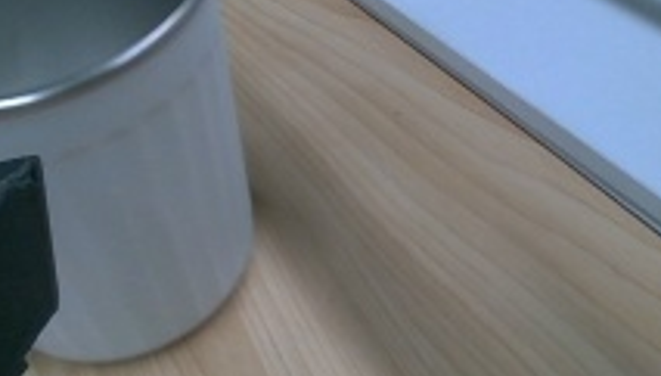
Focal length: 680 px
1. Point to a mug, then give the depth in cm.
(x=69, y=125), 12.8 cm
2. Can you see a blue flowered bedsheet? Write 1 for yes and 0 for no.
0
